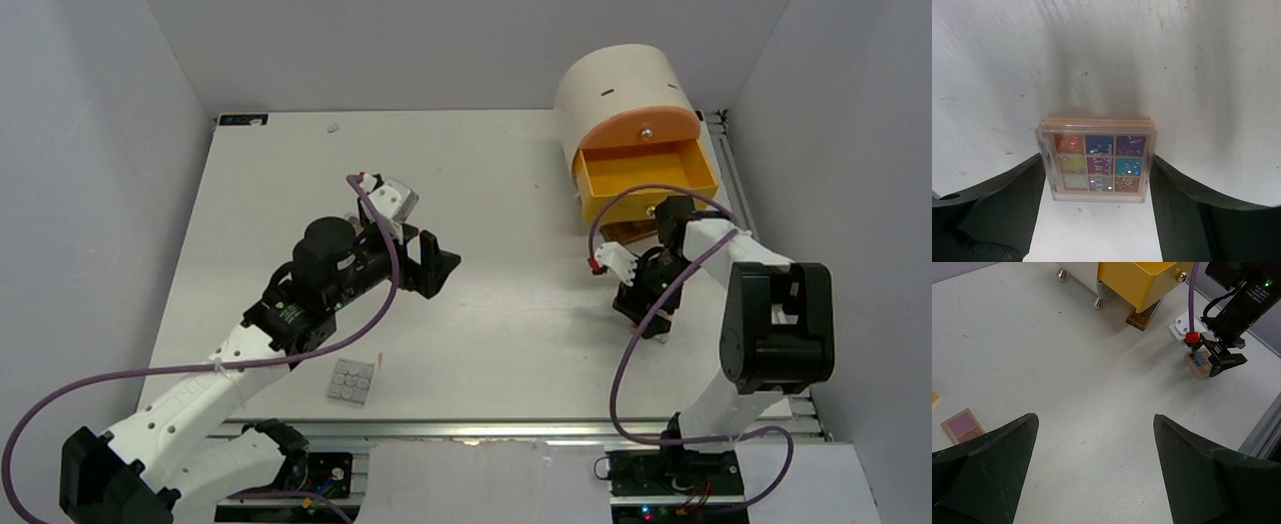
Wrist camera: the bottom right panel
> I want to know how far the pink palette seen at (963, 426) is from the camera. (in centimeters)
35.2 cm, roughly.
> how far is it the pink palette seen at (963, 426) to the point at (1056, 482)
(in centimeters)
approx 18.1 cm
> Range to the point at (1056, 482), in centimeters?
Approximately 34.5 cm.
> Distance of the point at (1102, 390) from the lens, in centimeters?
Depth: 43.2 cm.
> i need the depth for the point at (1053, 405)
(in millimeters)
The point at (1053, 405) sits about 401 mm away.
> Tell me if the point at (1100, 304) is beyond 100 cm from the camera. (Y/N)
N
